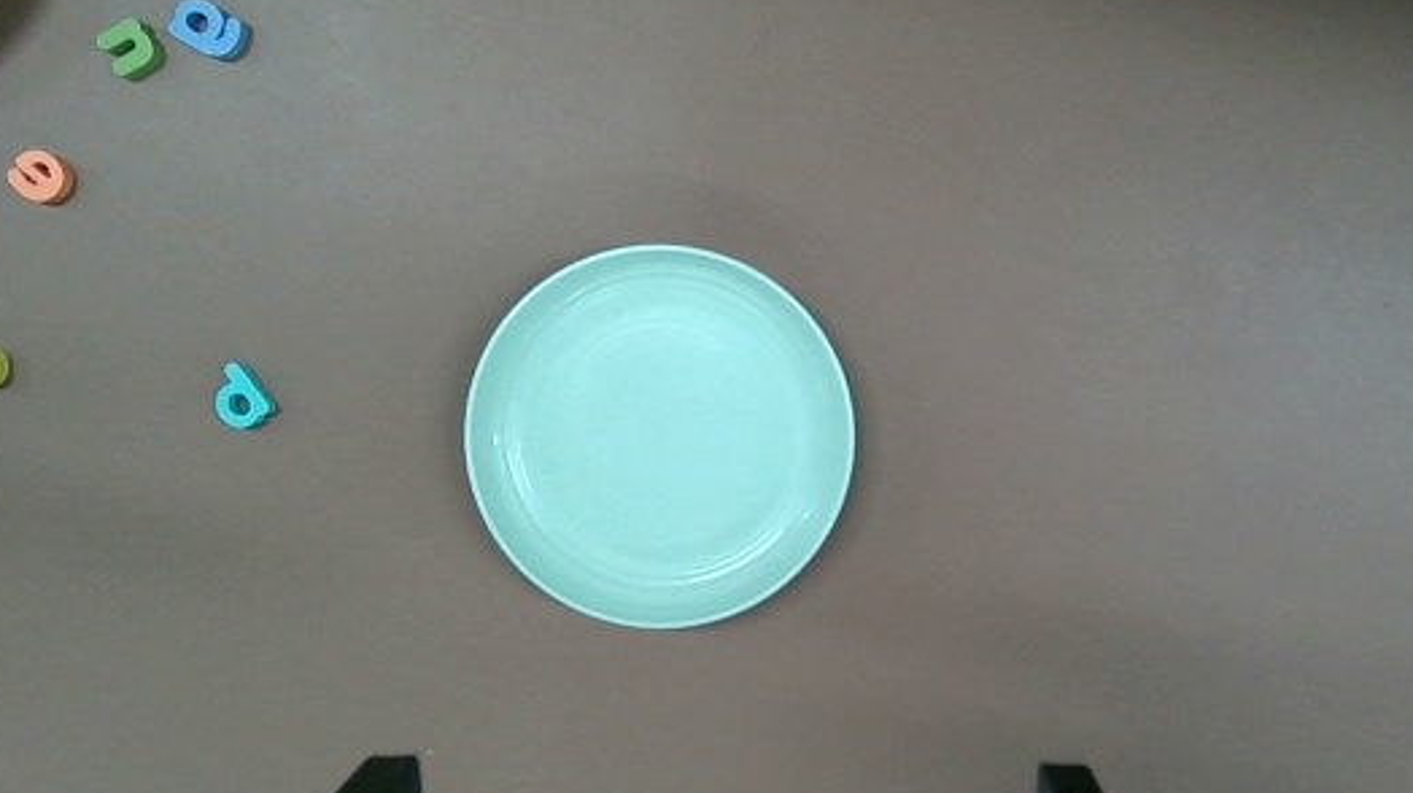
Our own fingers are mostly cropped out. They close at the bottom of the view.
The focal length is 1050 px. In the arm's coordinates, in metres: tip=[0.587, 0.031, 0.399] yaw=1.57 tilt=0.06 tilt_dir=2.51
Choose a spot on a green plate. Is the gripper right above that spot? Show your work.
Green plate: pixel (659, 414)
Spot straight below the gripper: (752, 471)
Gap right in the picture ~ -0.049 m
Gap up in the picture ~ 0.031 m
Picture right, in the arm's axes = (cos(yaw), sin(yaw)) = (cos(1.57), sin(1.57)) = (0.001, 1.000)
Picture up, in the arm's axes = (-sin(yaw), cos(yaw)) = (-1.000, 0.001)
Move = gap right * picture right + gap up * picture up = -0.049 * (0.001, 1.000) + 0.031 * (-1.000, 0.001) = (-0.031, -0.049) m
Goal = tip + move = (0.587, 0.031) + (-0.031, -0.049) = (0.556, -0.018) m
Length of the move = sqrt((-0.031)**2 + (-0.049)**2) = 0.058 m
Lined up (within 0.02 m)? 0.058 >= 0.02, so no
